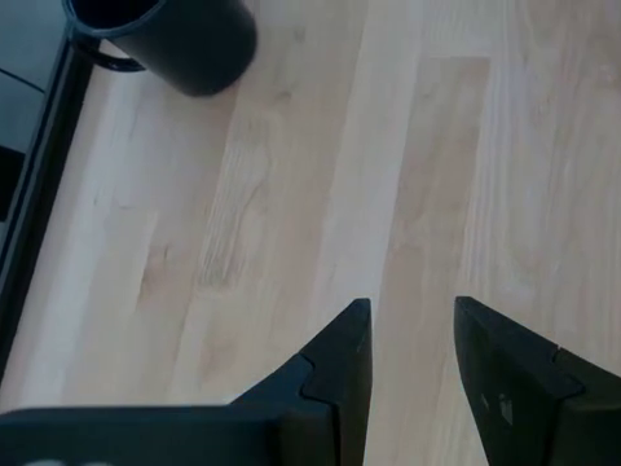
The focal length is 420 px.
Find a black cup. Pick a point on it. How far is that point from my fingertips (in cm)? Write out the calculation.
Where the fingertips would meet: at (410, 310), depth ≈ 11.0 cm
Black cup: at (175, 38), depth ≈ 27.2 cm
Ahead = object depth − fingertip depth = 27.2 − 11.0 = 16.2 cm
Right of the fingertips ≈ -13.8 cm
Down from the fingertips ≈ -14.9 cm
Distance = √(ahead² + right² + down²) = √(16.2² + (-13.8)² + (-14.9)²) = 26.0 cm
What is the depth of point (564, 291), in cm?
24.1
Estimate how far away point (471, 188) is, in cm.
26.6
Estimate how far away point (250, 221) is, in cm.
30.4
